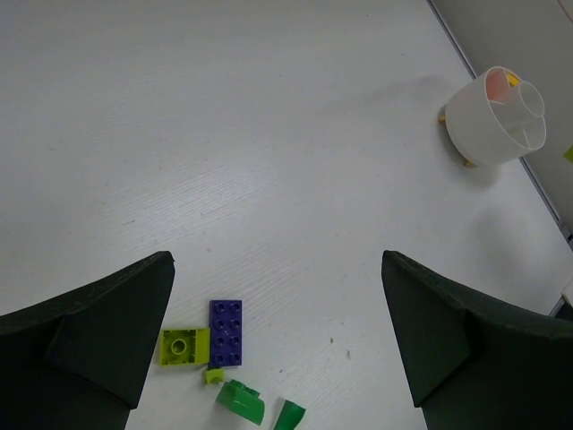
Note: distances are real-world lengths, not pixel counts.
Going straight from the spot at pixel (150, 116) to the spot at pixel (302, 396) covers 342 mm.
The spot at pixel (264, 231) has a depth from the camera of 403 mm.
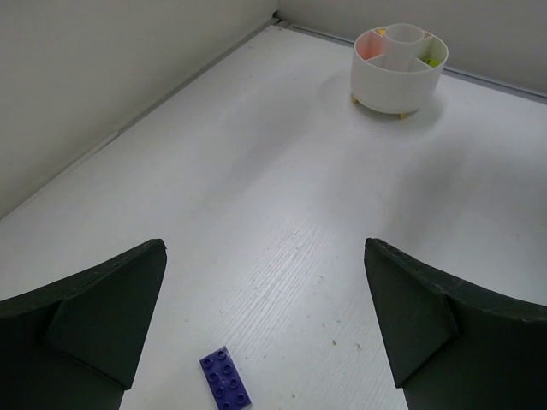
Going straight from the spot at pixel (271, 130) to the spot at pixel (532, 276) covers 427 mm.
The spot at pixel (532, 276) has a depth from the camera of 402 mm.
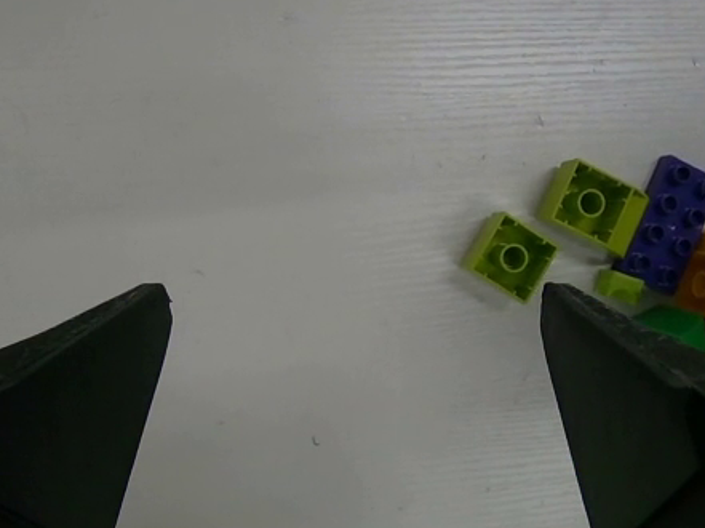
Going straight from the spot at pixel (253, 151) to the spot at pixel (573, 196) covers 152 mm.
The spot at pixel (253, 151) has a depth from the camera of 297 mm.
